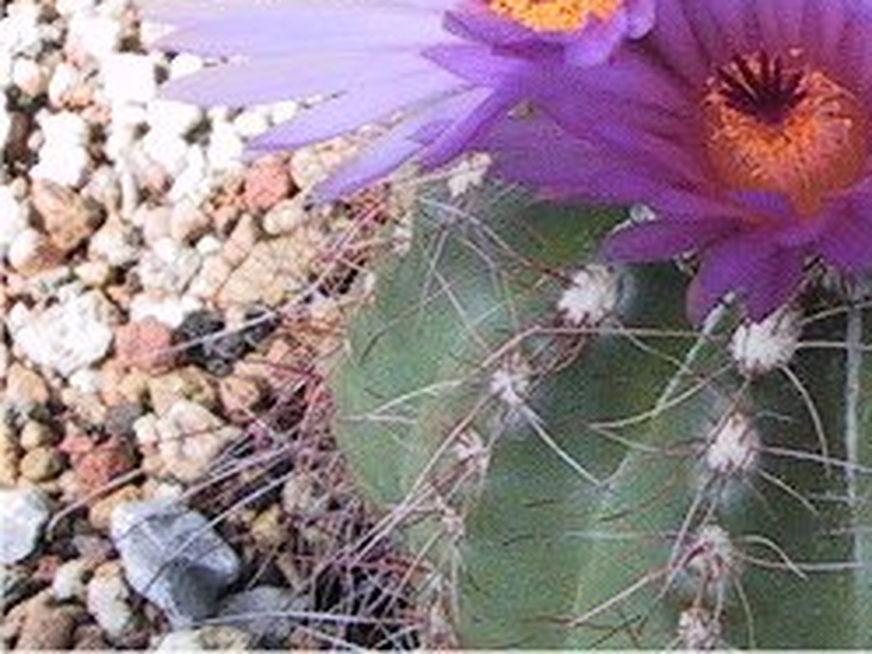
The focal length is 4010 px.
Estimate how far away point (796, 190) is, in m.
0.338
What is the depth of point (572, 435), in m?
0.356
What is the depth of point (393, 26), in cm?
33.7
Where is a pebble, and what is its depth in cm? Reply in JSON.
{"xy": [173, 557], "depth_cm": 46.2}
